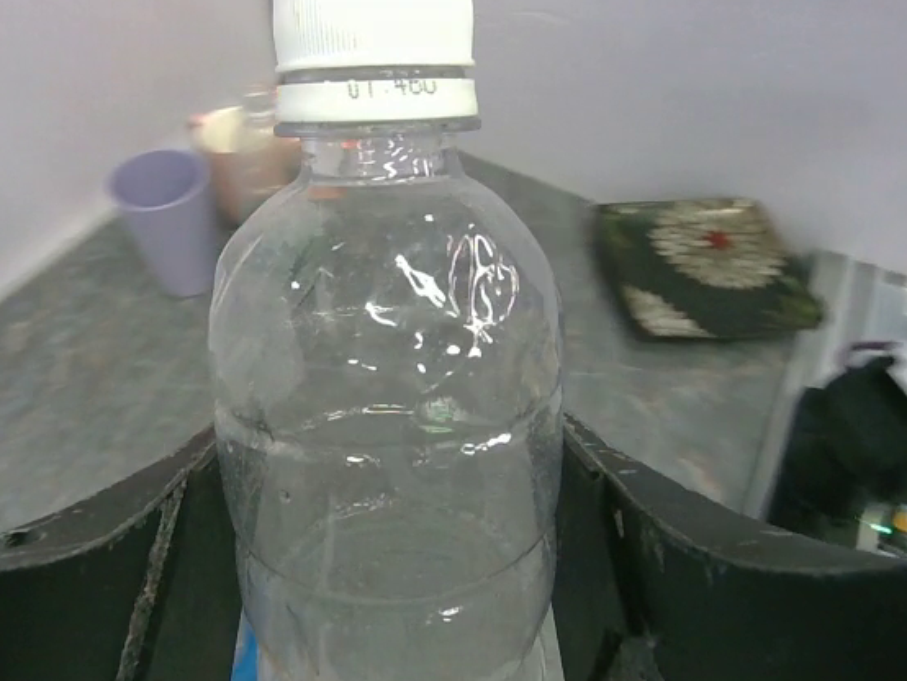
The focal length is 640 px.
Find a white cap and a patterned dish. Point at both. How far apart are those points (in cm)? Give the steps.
White cap: at (375, 4), depth ≈ 8.2 cm
Patterned dish: at (696, 269), depth ≈ 67.3 cm
Offset across the image ≈ 30.9 cm
Depth offset = 67.3 − 8.2 = 59.1 cm
Straight-line distance = √(offset across the image² + depth offset²) = √(30.9² + 59.1²) = 66.7 cm
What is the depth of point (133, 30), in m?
0.691
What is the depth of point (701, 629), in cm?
6.7
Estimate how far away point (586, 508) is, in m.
0.107
